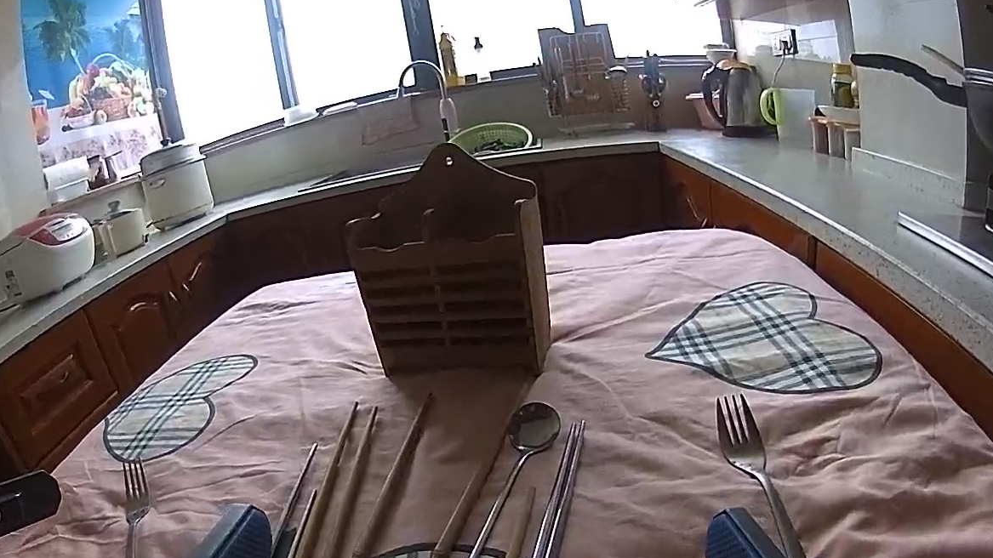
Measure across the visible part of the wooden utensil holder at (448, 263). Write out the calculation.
Real span: about 17.8 cm
Edge pixels: (435, 147), (455, 366)
Span in the image = sqrt((455 - 435)^2 + (366 - 147)^2) = 220 px
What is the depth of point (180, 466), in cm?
34.8
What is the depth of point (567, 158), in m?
1.333
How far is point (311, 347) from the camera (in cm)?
50.7
